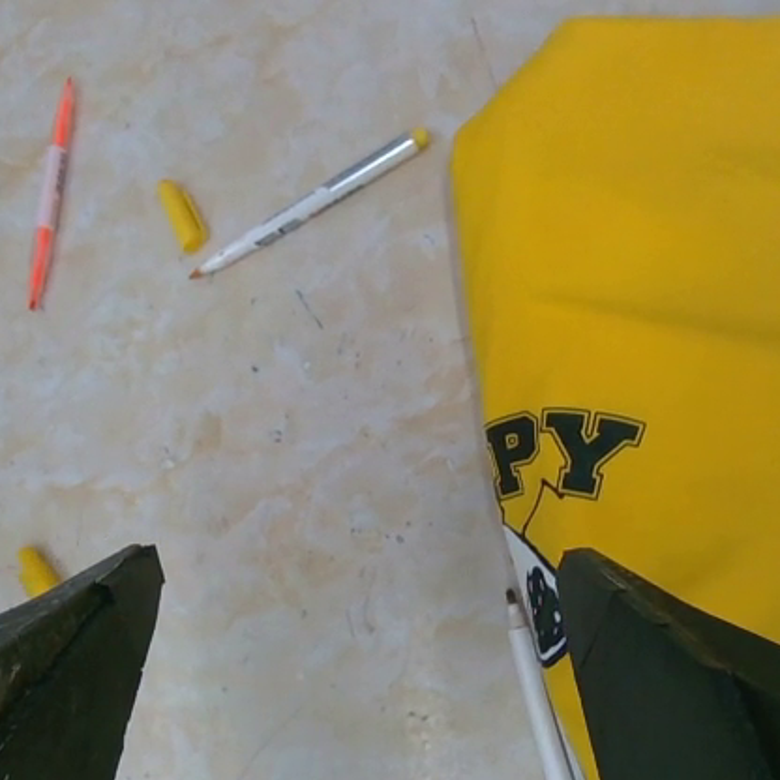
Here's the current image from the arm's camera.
To bring the tool in line with the yellow cap @ (188, 225), nudge it left.
Measured along the approach axis, the fingertips are short of the yellow cap @ (188, 225) by 247 mm.
Straight-line range from the fingertips to the orange-tipped white pen @ (55, 164): 354 mm.
